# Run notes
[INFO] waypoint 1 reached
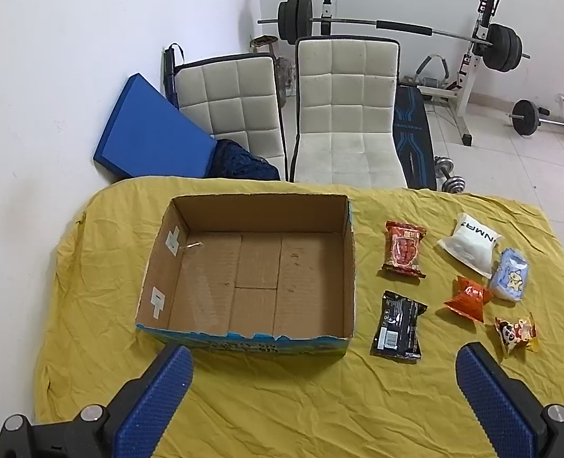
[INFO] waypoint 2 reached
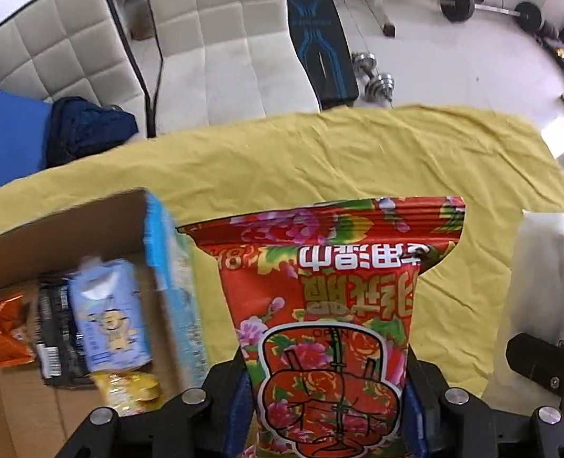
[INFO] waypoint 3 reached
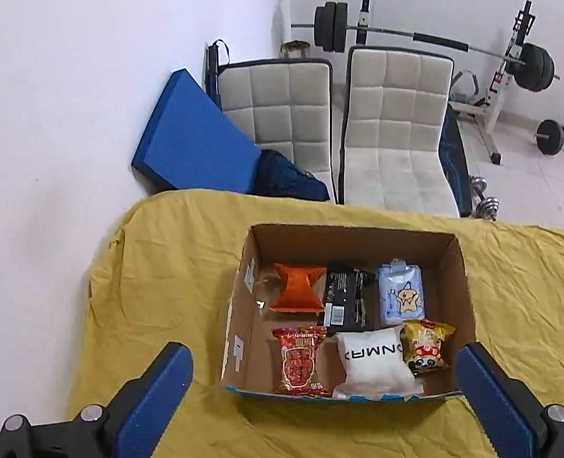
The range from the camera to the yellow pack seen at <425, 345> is 41.5 centimeters.
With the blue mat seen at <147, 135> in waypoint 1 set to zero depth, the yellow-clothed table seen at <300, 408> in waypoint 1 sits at -41.3 centimeters.
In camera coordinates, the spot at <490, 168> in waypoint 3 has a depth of 171.9 centimeters.
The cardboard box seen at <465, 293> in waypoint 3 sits 40.4 centimeters from the camera.
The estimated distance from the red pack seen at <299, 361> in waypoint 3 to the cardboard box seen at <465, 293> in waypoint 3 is 26.3 centimeters.
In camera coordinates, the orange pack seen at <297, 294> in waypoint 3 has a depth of 48.2 centimeters.
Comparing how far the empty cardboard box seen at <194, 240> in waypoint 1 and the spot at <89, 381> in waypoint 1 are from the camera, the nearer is the spot at <89, 381> in waypoint 1.
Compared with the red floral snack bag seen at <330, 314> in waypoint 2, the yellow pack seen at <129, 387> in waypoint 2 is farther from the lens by 16.1 centimeters.
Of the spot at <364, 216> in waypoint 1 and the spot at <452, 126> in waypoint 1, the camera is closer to the spot at <364, 216> in waypoint 1.
